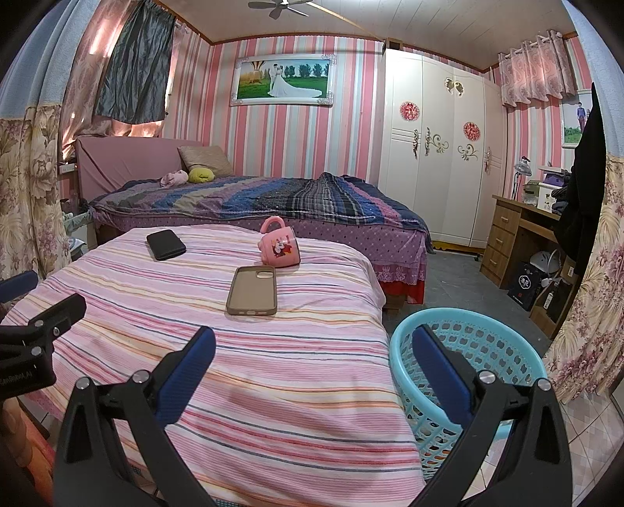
[INFO] distance from camera to the spot at column 457, row 296: 1.43 m
[INFO] greater camera distance (the spot at column 335, row 293, the spot at column 254, row 115): The spot at column 254, row 115
[INFO] viewer distance to the spot at column 182, row 89: 2.08 m
[INFO] depth at the spot at column 328, row 391: 0.21 m
[INFO] distance the spot at column 254, row 115 to the spot at column 335, row 293: 3.02 m
[INFO] the spot at column 323, row 413 to the spot at column 494, row 177 straight line: 2.95 m
[INFO] the spot at column 323, row 413 distance to camera: 0.19 m
[INFO] distance camera to the spot at column 494, row 177: 2.04 m
